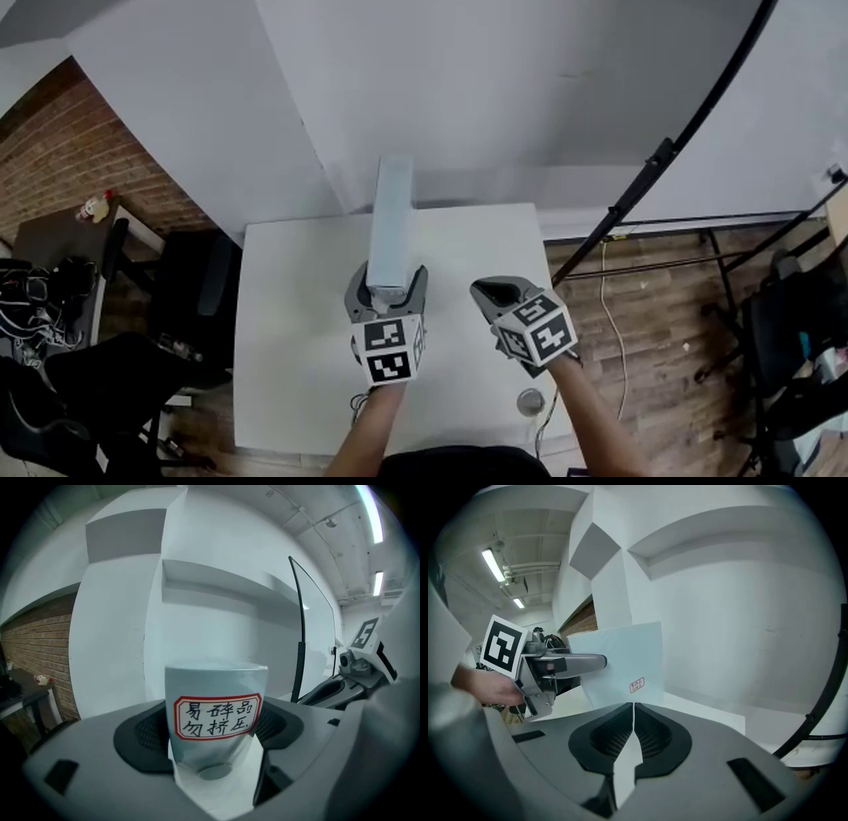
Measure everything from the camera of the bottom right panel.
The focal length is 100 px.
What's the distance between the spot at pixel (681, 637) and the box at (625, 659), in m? 0.420 m.
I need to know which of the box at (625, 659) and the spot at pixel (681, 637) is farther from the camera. The spot at pixel (681, 637).
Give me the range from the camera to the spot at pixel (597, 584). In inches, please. 23.2 in.
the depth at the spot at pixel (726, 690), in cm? 40.0 cm.
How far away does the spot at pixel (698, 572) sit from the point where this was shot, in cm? 33.9 cm.
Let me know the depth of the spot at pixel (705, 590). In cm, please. 35.3 cm.
